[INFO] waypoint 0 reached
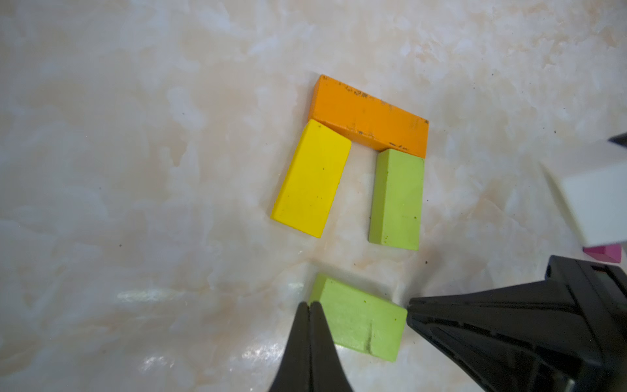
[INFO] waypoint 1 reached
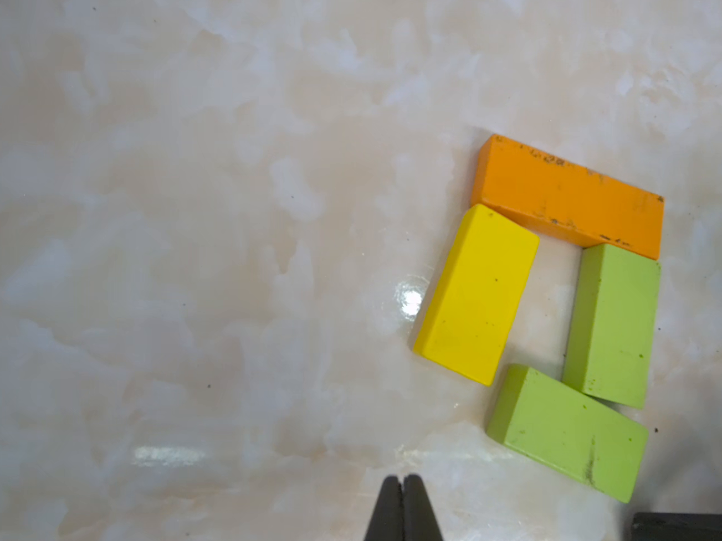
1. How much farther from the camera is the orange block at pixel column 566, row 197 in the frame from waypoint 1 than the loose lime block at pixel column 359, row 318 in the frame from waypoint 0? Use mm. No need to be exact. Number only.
28
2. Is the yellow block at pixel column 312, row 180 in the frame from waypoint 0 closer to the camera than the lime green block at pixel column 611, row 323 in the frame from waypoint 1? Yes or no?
Yes.
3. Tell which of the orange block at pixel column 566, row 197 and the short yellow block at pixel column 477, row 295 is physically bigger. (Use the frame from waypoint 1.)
orange block
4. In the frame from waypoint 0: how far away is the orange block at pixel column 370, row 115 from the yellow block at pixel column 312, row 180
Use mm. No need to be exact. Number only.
58
